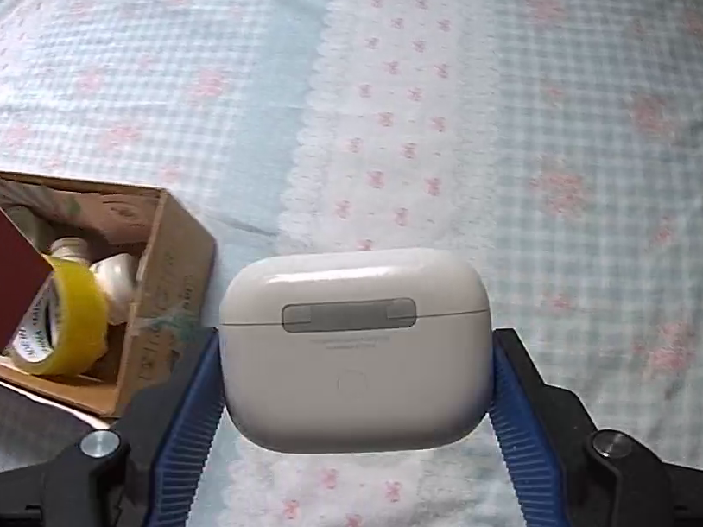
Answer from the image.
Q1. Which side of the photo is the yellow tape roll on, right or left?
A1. Left

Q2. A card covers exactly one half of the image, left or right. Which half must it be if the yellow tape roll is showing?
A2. Right

